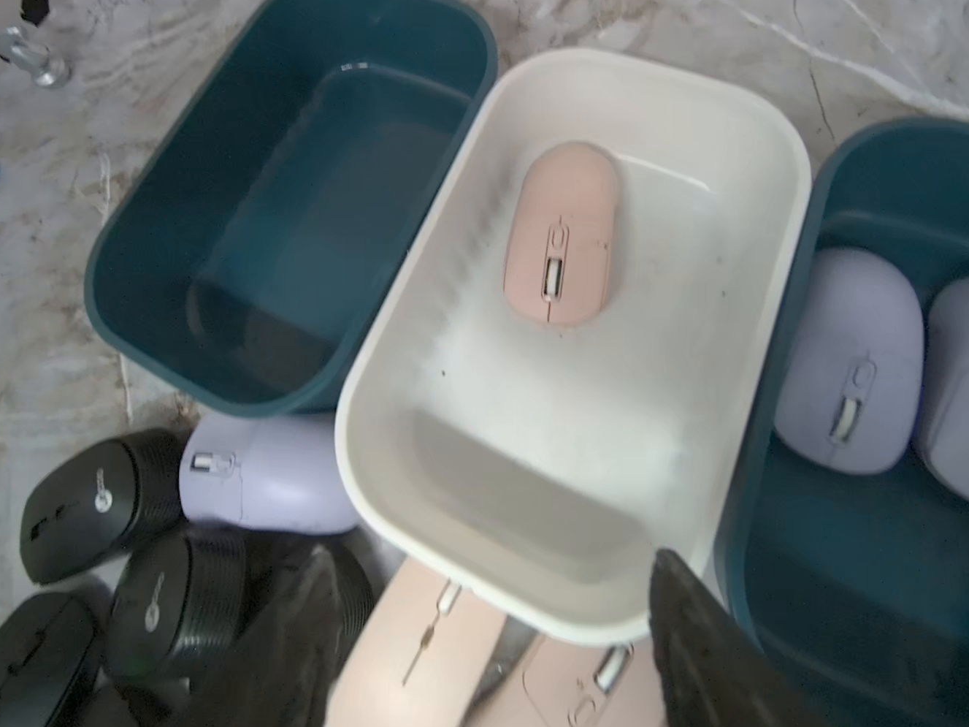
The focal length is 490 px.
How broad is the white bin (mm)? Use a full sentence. Side to side, the width of the white bin is about 161 millimetres.
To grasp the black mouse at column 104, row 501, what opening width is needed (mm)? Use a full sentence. Side to side, the width of the black mouse at column 104, row 501 is about 56 millimetres.
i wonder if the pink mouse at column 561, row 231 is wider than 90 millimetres no
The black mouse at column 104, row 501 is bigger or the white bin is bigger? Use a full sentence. Out of the black mouse at column 104, row 501 and the white bin, the one that is bigger in person is the white bin.
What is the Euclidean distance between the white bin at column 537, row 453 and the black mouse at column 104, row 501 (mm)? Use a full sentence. Going straight from the white bin at column 537, row 453 to the black mouse at column 104, row 501 covers 227 millimetres.
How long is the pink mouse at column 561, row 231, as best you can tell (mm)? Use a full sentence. The longest measurement of the pink mouse at column 561, row 231 is around 101 millimetres.
